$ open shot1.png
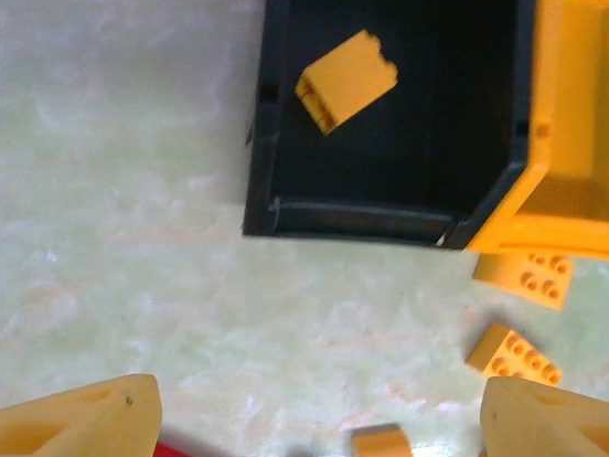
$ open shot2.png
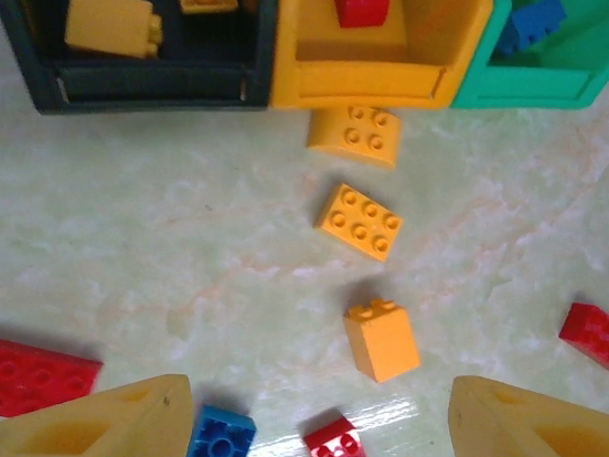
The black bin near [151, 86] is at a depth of 23.0 cm.
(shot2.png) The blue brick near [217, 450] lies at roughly 24.5 cm from the camera.
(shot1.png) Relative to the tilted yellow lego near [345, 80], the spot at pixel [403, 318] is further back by 4.5 cm.
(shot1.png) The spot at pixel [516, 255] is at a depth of 25.6 cm.
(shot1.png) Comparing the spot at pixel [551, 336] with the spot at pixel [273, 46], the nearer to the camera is the spot at pixel [273, 46].
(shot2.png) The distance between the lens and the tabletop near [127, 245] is 25.6 cm.
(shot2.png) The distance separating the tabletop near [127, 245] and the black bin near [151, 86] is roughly 9.2 cm.
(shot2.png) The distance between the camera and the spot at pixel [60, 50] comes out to 22.2 cm.
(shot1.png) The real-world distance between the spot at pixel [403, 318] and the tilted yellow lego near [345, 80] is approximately 14.1 cm.
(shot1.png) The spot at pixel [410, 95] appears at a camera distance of 25.8 cm.
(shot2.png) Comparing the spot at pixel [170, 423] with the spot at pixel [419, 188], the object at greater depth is the spot at pixel [419, 188].
